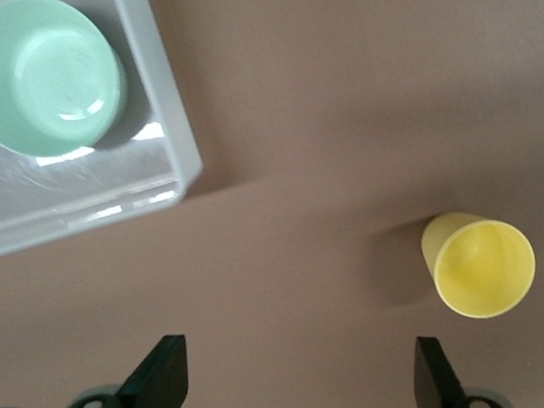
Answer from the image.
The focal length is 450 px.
Query: Left or right of the gripper: the bowl @ x=39, y=76?
Result: left
Query: Say how far the tool tip is from the cup @ x=479, y=257. Use mm.
Result: roughly 287 millimeters
Query: How far in the gripper's pointing direction does the bowl @ x=39, y=76 lie beyond the fingertips? Use mm.
Result: roughly 232 millimeters
Query: Tell me whether the hand should shift up or down, as the wrist camera sees it, to point at the bowl @ x=39, y=76.
Result: up
